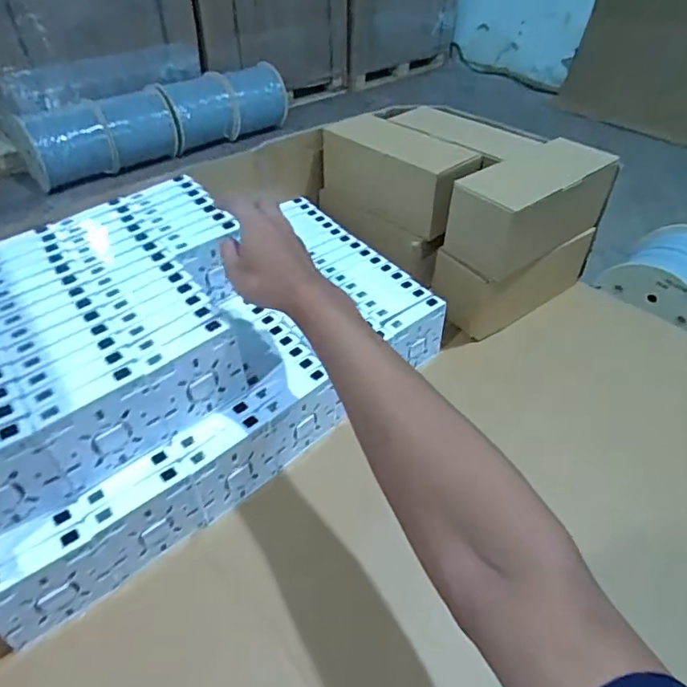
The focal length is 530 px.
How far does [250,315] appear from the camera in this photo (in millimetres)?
625

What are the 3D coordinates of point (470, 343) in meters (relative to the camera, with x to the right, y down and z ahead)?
(0.170, -0.001, 0.705)

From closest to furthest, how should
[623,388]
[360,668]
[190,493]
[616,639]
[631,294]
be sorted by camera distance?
[616,639]
[360,668]
[190,493]
[623,388]
[631,294]

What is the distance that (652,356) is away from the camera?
63.1 centimetres

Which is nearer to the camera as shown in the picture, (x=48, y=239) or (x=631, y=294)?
(x=48, y=239)

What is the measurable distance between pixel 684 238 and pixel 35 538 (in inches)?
74.03

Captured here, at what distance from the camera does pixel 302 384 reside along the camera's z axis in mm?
542

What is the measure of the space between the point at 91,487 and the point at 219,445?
0.111 metres

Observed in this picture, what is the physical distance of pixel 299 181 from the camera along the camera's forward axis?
2.712ft

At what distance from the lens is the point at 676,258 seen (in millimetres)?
1612

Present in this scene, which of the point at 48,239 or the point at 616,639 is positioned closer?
the point at 616,639

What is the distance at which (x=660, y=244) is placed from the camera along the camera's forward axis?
1.692 m

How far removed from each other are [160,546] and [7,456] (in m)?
0.167

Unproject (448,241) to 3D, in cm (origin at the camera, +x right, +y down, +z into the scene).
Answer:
(13.4, -13.0, 67.5)

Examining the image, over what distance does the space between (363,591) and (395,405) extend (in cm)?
21.1

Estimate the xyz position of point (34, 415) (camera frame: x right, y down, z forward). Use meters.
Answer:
(-0.233, 0.054, 0.399)

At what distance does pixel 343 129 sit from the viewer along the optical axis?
78.2 cm

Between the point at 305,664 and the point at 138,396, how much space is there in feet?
0.837

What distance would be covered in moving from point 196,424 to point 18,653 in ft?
0.746

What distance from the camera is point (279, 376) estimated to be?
0.551m

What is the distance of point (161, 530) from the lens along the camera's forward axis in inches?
18.98

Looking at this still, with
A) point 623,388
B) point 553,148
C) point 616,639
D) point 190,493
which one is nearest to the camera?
point 616,639

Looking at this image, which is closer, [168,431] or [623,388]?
[168,431]
